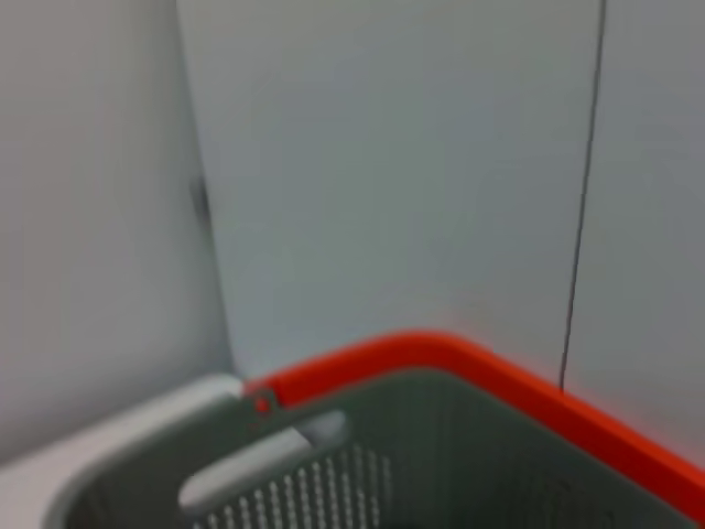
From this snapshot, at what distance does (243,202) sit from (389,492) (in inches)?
10.54

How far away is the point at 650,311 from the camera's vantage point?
0.313 metres

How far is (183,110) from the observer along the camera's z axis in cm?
59.5

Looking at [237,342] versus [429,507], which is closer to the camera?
[429,507]

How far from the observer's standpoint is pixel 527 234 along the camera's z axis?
1.159 ft

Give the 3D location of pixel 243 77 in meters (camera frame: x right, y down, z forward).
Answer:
(-0.088, -0.145, 0.512)

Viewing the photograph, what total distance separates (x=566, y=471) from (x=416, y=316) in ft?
0.442

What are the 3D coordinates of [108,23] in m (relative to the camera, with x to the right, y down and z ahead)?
(-0.201, -0.196, 0.541)

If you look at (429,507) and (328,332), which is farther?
(328,332)

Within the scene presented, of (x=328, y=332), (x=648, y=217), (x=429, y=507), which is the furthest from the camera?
(x=328, y=332)

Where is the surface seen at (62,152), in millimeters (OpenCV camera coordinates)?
(-246, -95, 558)

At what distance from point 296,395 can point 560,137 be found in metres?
0.203

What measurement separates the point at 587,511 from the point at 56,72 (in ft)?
1.617

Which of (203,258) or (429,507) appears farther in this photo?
(203,258)

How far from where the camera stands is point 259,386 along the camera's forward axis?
0.378 m

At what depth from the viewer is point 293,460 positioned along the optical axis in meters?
0.410

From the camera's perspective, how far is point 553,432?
0.367 m

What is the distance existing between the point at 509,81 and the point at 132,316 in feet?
1.503

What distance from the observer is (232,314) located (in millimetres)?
679

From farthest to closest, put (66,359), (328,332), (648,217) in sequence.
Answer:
(66,359), (328,332), (648,217)

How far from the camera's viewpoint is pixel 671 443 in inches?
12.88

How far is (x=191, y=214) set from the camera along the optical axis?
2.088ft

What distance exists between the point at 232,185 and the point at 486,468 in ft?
1.034
